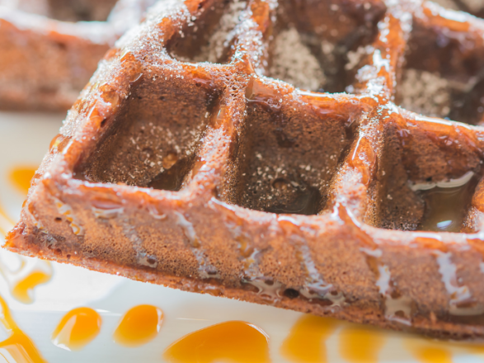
The brown waffle at (x=315, y=134) or the spot at (x=3, y=102): which one is nearer the camera?
A: the spot at (x=3, y=102) B: the brown waffle at (x=315, y=134)
B
The spot at (x=38, y=112) or the spot at (x=283, y=114): which one is nearer the camera?
A: the spot at (x=283, y=114) B: the spot at (x=38, y=112)
A
Between the brown waffle at (x=315, y=134) and the syrup pool at (x=77, y=328), what's the distance?
A: 0.5in B: 5.0in C: 2.3in D: 1.1in
C
How far back from the lens is the syrup pool at (x=77, y=328)?
A: 3.4in B: 1.6in C: 7.2in D: 0.8in
C
How far apart, point to point, are the spot at (x=71, y=188) and the spot at (x=38, y=112)?
A: 6.3in B: 1.5in C: 3.1in
C
Depth estimate for the spot at (x=71, y=188), please.
A: 6.3in B: 12.8in
A
